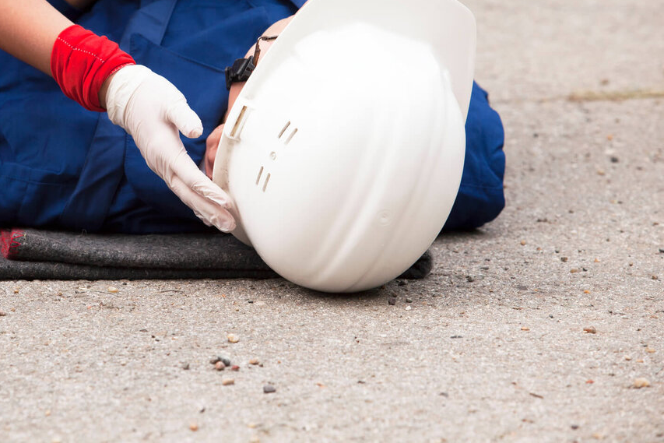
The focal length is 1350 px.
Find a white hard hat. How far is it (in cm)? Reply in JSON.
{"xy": [351, 132], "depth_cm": 116.4}
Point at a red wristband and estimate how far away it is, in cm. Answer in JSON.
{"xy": [85, 64], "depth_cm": 124.7}
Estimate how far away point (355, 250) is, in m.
1.189
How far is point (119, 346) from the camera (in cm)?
118.0
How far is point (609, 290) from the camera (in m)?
1.303
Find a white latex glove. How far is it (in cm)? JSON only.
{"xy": [163, 139], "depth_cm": 124.2}
